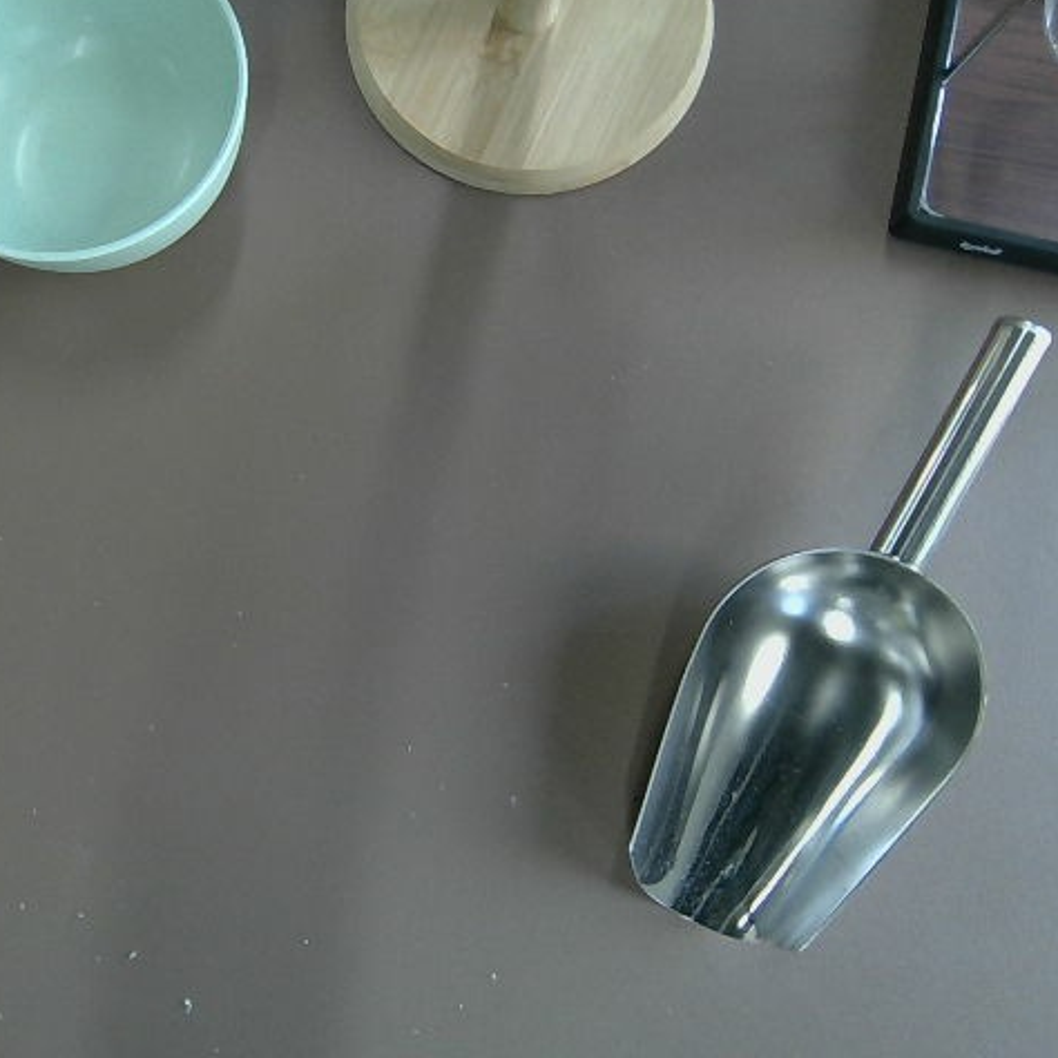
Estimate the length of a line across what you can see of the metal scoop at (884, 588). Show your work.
Physical size: about 23.7 cm
Opposite edges: (715, 929), (1019, 320)
Size in pixels = sqrt((1019 - 715)^2 + (929 - 320)^2) = 681 px
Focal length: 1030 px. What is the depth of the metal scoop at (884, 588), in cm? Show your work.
Depth = focal length * physical size / size in pixels = 1030 * 23.7 / 681 = 35.8 cm
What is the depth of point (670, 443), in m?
0.41
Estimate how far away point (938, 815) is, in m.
0.39
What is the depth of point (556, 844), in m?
0.39
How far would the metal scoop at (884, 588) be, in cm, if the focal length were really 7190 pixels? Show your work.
Depth = focal length * physical size / size in pixels = 7190 * 23.7 / 681 = 250.2 cm
